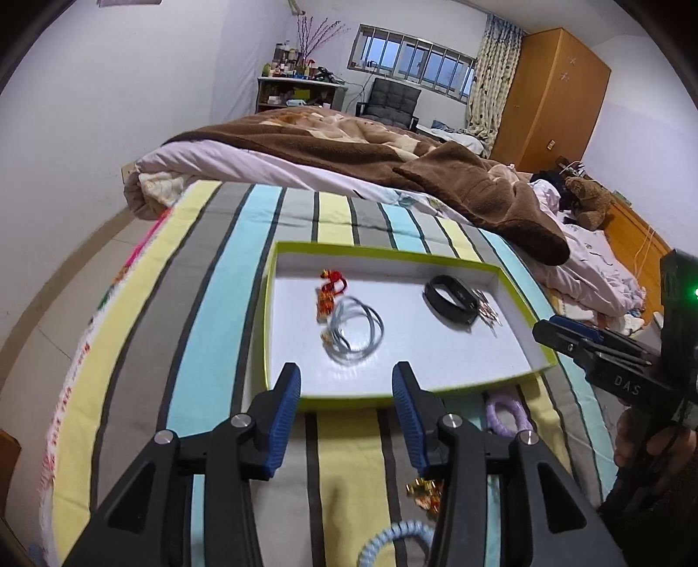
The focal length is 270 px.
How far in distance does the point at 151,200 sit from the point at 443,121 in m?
2.583

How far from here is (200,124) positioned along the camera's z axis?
1.289 meters

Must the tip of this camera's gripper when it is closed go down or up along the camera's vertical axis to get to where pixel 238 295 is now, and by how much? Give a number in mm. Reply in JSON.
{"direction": "up", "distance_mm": 39}

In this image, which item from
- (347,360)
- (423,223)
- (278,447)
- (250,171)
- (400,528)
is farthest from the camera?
(250,171)

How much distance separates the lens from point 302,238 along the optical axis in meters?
0.307

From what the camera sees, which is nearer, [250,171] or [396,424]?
[396,424]

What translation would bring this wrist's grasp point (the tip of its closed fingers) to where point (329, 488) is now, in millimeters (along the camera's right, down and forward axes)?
(-9, 82, 7)

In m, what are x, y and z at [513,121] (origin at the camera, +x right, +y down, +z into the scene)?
(1.424, -1.514, 1.542)

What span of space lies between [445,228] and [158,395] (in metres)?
0.442

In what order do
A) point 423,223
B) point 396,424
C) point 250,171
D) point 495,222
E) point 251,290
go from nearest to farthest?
1. point 396,424
2. point 251,290
3. point 423,223
4. point 250,171
5. point 495,222

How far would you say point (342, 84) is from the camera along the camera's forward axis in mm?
1822

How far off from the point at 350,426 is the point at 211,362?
0.111m

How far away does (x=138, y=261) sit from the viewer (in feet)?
0.724

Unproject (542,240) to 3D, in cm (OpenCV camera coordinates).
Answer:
(48.4, -14.7, 51.3)

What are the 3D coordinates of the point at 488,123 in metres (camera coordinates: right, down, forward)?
(1.321, -1.633, 1.805)

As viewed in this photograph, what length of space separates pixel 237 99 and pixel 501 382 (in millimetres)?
2334

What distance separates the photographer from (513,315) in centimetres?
28.1

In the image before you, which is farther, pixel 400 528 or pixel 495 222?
pixel 495 222

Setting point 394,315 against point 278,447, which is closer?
point 278,447

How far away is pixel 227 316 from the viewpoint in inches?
8.24

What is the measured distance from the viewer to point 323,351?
20.6 cm

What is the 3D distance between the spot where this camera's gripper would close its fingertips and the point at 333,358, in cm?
7.5

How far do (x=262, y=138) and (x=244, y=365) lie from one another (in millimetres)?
629

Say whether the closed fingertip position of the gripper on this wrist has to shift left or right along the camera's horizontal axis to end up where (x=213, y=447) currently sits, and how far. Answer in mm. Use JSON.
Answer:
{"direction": "left", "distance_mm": 37}

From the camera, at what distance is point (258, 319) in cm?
21.5

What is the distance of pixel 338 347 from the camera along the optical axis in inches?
8.28

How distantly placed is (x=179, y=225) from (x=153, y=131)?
129.2 centimetres
